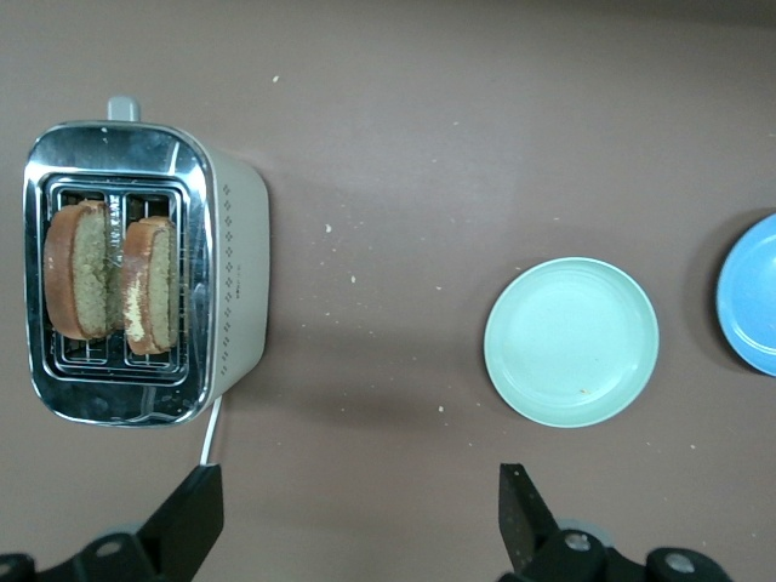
is the mint-green plate over 40 cm wide
True or false?
Answer: False.
Tell me the distance between the camera and the mint-green plate.
Answer: About 54.6 cm.
If you stretched a string from the slice @ x=149, y=269 straight to the mint-green plate @ x=572, y=336, how long would it be?
Answer: About 44.3 cm.
